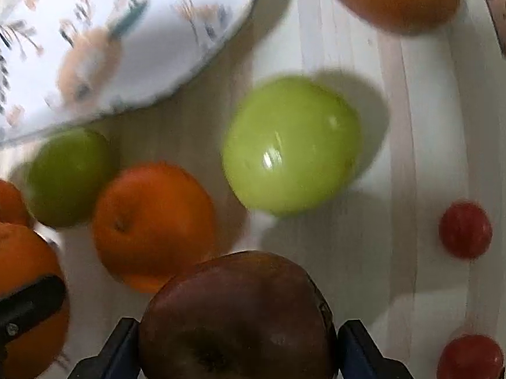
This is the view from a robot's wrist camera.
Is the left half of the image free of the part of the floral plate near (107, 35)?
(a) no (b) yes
a
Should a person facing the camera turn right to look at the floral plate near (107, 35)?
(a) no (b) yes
b
